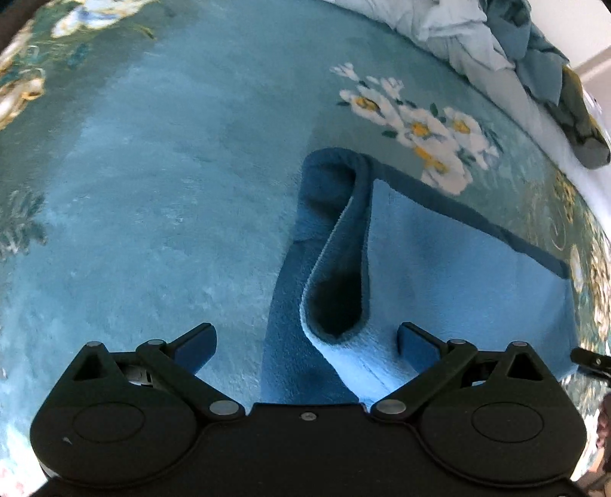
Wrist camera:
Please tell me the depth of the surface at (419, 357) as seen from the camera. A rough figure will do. 0.11 m
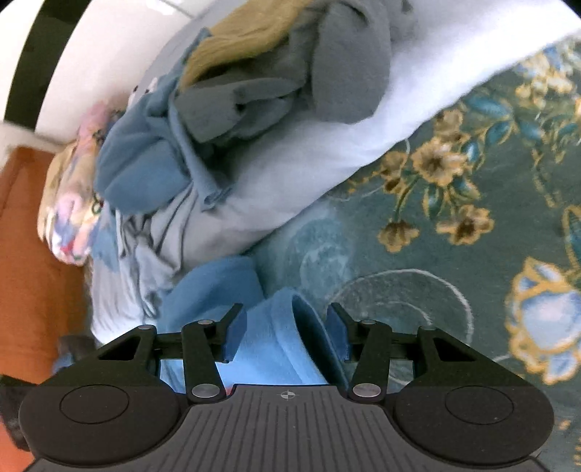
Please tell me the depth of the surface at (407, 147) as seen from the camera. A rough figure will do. 0.19 m
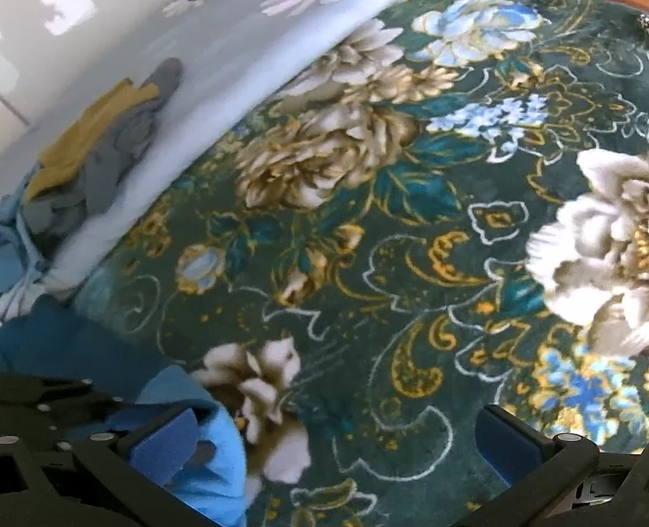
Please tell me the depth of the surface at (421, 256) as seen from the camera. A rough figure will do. 0.37 m
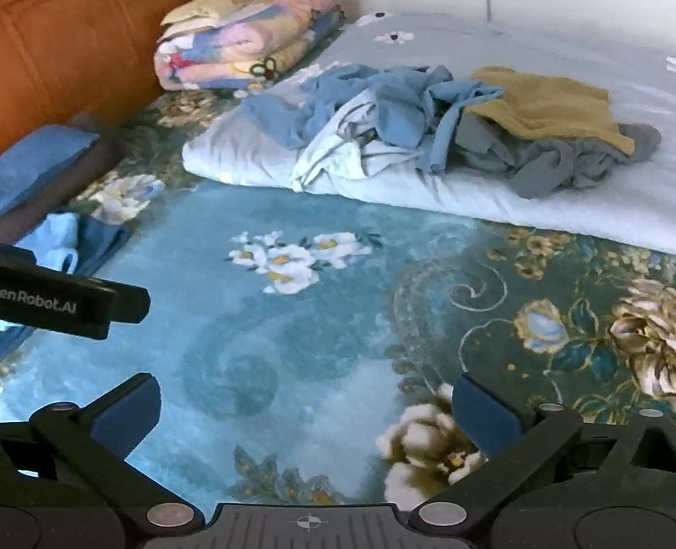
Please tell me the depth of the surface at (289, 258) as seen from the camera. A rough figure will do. 0.69 m
